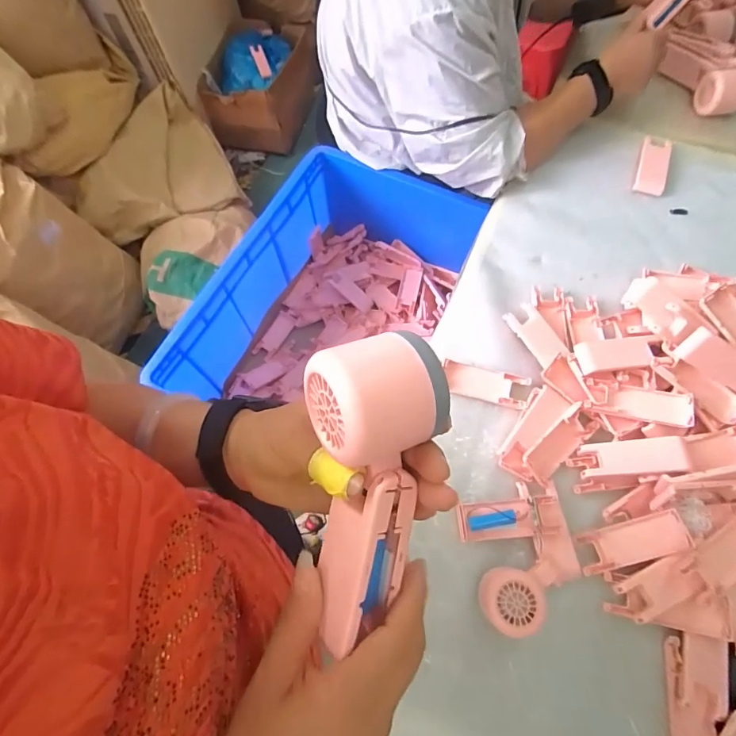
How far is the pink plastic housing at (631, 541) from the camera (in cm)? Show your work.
Edge pixels: (584, 568), (692, 538)
Actual size ≈ 11.5 cm
Size in pixels = √((692 - 584)² + (568 - 538)²) = 112 px
Focal length ≈ 450 px
Distance from the camera = focal length × actual size / size in pixels = 450 × 11.5 / 112 = 46.2 cm
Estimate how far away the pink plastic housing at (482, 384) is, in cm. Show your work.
Edge pixels: (444, 369), (531, 390)
Actual size ≈ 10.9 cm
Size in pixels = √((531 - 444)² + (390 - 369)²) = 89 px
Distance from the camera = focal length × actual size / size in pixels = 450 × 10.9 / 89 = 55.1 cm
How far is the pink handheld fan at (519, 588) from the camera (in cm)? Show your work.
Edge pixels: (491, 502), (534, 633)
Actual size ≈ 13.9 cm
Size in pixels = √((534 - 491)² + (633 - 502)²) = 138 px
Distance from the camera = focal length × actual size / size in pixels = 450 × 13.9 / 138 = 45.3 cm
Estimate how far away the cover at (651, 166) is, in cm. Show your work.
Edge pixels: (659, 139), (647, 195)
Actual size ≈ 8.5 cm
Size in pixels = √((659 - 647)² + (195 - 139)²) = 57 px
Distance from the camera = focal length × actual size / size in pixels = 450 × 8.5 / 57 = 67.1 cm
